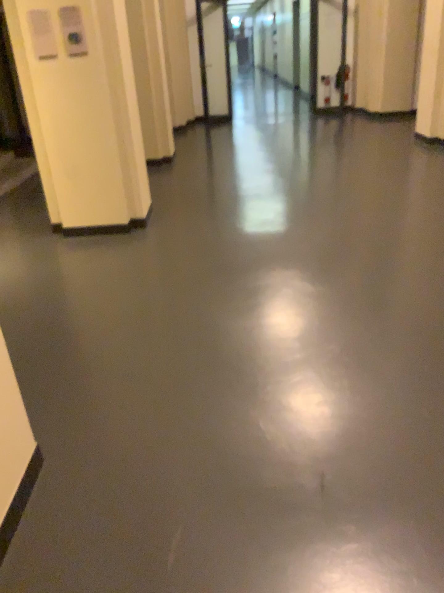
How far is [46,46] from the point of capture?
363 cm

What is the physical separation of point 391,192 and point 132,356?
331 cm

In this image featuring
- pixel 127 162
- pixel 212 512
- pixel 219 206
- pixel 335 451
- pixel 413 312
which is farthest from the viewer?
pixel 219 206

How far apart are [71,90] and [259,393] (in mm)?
2831

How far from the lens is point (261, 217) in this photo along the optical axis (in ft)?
14.6

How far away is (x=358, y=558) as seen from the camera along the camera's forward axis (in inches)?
58.5

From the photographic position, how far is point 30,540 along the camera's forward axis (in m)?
1.62

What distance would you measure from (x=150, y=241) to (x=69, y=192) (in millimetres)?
794

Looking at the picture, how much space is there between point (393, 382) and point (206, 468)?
3.09 ft

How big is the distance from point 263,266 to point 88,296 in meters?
1.21

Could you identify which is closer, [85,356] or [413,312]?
[85,356]

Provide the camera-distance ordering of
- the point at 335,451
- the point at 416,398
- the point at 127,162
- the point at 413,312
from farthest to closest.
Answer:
the point at 127,162
the point at 413,312
the point at 416,398
the point at 335,451

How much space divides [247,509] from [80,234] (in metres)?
3.24

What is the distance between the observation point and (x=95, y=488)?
1.78m

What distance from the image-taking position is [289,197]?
4.90 m

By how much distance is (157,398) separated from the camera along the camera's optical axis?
2.24 meters

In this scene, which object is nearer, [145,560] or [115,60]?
[145,560]

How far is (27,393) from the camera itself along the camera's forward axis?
2.33 meters

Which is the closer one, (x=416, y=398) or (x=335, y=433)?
(x=335, y=433)

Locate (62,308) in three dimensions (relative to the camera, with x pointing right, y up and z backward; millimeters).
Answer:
(-982, -112, -3088)

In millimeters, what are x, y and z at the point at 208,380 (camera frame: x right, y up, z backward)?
(-60, -421, -2340)

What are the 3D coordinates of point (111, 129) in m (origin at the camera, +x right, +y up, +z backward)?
(-0.88, 1.28, -3.98)

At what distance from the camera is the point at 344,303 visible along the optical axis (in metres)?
2.91
